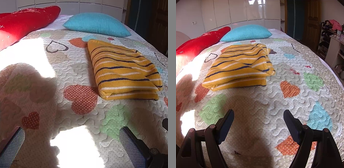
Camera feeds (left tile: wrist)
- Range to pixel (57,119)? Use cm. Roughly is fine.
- 22 cm, roughly.
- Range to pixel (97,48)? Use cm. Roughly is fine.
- Close to 37 cm.
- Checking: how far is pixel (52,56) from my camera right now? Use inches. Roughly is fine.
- Looks like 16 in.
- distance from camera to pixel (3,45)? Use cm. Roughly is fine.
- It's 43 cm away.
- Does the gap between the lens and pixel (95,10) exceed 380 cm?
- no
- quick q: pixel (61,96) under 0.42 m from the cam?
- yes
